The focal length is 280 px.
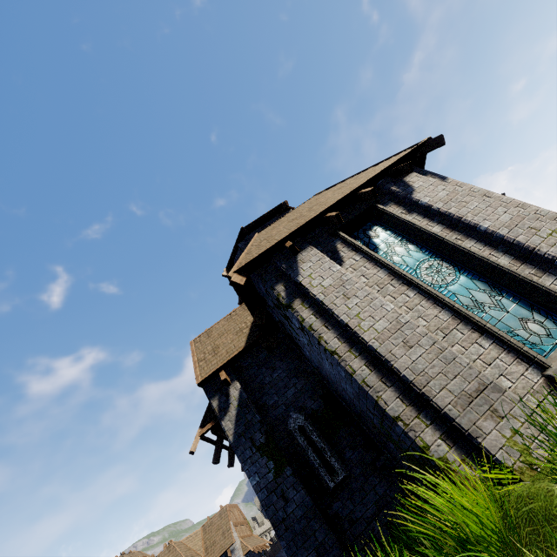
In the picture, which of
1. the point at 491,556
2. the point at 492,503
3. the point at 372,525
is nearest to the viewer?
the point at 491,556

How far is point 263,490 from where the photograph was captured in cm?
663

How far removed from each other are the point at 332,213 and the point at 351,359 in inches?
142

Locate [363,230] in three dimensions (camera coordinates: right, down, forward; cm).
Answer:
(229, -131, 753)

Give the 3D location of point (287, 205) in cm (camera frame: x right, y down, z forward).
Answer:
(45, -362, 1386)

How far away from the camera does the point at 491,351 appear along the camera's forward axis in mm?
4781

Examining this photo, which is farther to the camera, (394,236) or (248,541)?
(248,541)

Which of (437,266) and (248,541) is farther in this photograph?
(248,541)

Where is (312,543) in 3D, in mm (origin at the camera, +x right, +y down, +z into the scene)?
(705, 5579, 5863)

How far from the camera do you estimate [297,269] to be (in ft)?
22.0

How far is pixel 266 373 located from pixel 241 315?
336 centimetres

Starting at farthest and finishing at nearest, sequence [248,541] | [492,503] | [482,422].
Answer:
[248,541] > [482,422] > [492,503]

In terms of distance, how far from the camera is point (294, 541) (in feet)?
19.5

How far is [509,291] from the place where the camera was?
18.2 ft

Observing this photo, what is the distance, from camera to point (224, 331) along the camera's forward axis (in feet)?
36.0

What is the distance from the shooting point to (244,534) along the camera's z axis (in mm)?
27359

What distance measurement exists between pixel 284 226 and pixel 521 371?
6416mm

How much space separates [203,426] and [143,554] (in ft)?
113

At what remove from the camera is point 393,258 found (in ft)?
22.0

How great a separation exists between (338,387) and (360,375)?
2.11m

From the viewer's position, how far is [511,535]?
8.08ft

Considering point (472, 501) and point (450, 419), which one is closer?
point (472, 501)

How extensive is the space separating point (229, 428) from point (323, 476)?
8.87 ft
